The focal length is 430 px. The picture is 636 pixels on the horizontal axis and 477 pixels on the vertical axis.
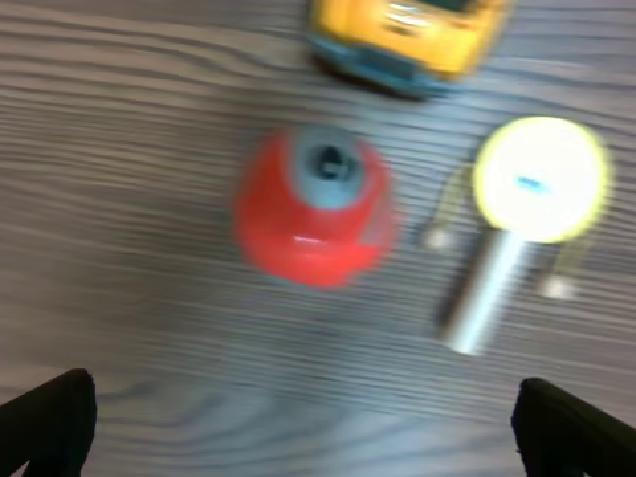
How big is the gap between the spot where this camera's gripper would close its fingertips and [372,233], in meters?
0.060

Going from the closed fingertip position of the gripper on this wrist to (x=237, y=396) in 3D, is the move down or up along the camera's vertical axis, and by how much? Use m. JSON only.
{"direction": "down", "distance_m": 0.042}

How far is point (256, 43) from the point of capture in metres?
0.175

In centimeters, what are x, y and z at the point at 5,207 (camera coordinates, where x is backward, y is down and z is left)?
(-18.9, -1.4, 14.1)

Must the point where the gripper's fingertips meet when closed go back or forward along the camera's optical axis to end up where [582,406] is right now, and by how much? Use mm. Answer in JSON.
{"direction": "back", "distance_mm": 18}

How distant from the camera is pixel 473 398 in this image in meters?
0.202

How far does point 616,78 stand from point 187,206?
186 millimetres

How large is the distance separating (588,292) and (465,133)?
9.0 centimetres

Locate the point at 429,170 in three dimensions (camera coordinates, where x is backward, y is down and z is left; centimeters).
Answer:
(-18.3, -2.9, -4.7)

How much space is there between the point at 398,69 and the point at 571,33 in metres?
0.083

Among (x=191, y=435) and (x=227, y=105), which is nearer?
(x=227, y=105)

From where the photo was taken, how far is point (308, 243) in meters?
0.133

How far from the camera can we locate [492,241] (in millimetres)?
179

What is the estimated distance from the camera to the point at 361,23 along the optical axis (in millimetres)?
136

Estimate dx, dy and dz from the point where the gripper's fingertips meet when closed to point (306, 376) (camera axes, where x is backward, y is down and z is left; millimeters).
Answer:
(-107, 31, 2)

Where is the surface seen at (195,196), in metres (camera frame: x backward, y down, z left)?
(-0.187, -0.018, 0.054)

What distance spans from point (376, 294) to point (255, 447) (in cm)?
9.7

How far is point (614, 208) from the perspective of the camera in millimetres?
185

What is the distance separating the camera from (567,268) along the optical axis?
19.0cm

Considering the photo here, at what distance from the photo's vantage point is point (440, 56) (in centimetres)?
13.8

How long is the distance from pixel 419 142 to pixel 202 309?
12.1 cm

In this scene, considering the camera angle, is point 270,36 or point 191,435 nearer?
point 270,36

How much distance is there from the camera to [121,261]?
19.3 cm

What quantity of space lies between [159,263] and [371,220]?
4.17 inches
